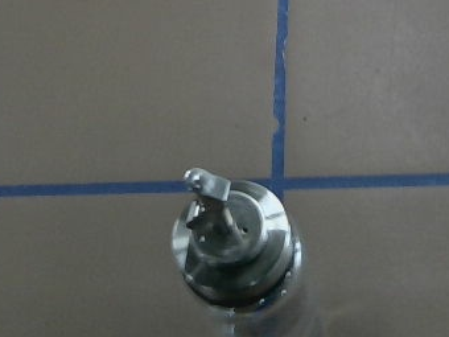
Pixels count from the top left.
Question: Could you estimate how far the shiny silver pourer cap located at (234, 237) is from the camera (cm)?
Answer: Roughly 25 cm

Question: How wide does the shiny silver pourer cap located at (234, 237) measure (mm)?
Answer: Roughly 53 mm

